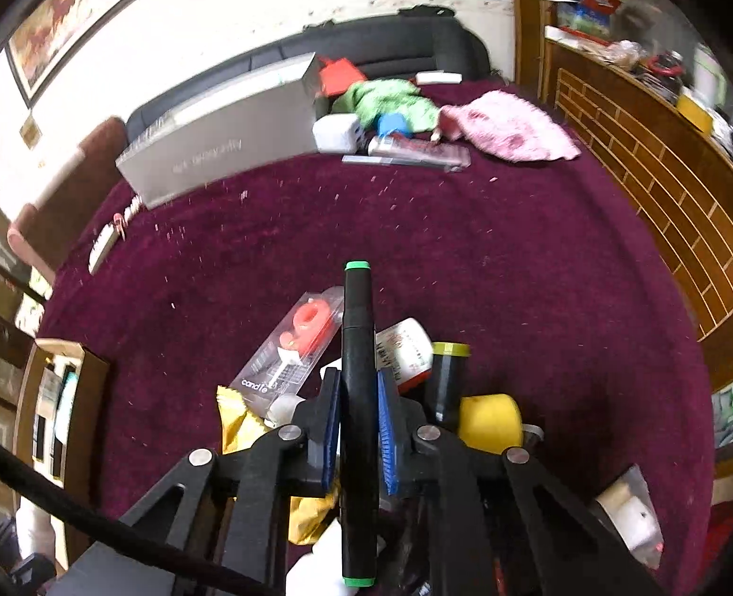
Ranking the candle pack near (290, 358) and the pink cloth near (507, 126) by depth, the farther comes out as the pink cloth.
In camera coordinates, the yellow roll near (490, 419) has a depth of 0.110 metres.
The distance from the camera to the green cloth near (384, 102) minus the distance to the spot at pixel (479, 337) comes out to 0.157 metres.
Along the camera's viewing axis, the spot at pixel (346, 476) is 0.094 metres out.
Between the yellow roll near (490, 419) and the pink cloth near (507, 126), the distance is 0.280 metres.
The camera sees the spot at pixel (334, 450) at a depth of 0.080 metres.
